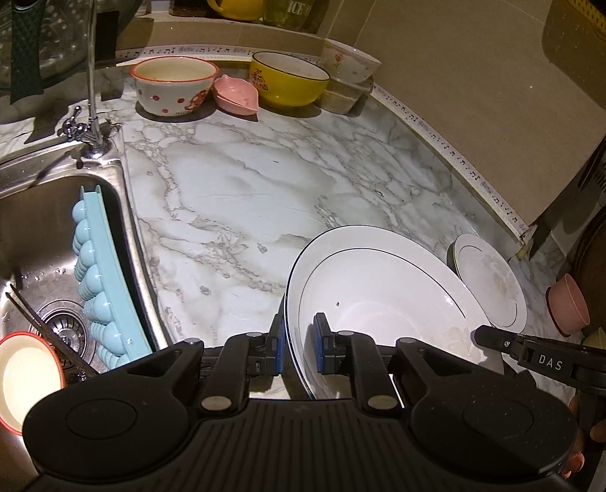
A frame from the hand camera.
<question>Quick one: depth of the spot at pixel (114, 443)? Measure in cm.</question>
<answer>It's roughly 3.8 centimetres from the lens.</answer>
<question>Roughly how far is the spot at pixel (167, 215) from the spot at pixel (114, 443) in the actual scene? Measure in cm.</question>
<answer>Approximately 21.3 centimetres.</answer>
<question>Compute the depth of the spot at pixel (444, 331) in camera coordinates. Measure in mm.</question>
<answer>The spot at pixel (444, 331) sits about 217 millimetres away.</answer>
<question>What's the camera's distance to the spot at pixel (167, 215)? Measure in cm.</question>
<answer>The spot at pixel (167, 215) sits about 22.4 centimetres away.</answer>
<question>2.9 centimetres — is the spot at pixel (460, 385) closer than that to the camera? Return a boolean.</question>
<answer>False</answer>
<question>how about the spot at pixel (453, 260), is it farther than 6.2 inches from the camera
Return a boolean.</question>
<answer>True</answer>
